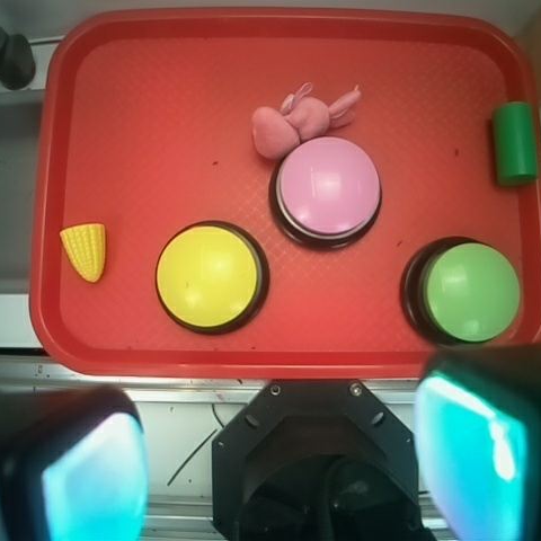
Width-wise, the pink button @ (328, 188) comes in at 2.9 inches.
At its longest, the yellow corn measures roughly 1.5 inches.
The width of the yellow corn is 1.1 inches.
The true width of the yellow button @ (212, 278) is 2.7 inches.
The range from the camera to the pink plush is 10.2 inches.
